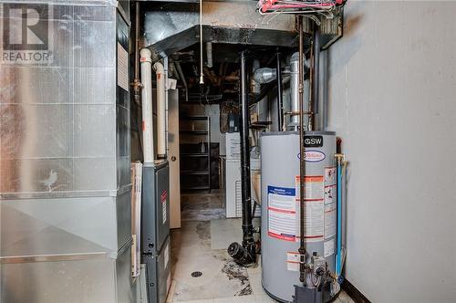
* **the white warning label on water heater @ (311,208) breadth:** 0.18 meters.
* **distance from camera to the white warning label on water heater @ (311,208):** 1.64 meters.
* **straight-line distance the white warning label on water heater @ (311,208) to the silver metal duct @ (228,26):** 1.29 meters.
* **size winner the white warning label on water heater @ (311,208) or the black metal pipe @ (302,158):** The black metal pipe.
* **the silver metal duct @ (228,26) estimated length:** 1.30 meters.
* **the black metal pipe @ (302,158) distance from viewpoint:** 1.60 meters.
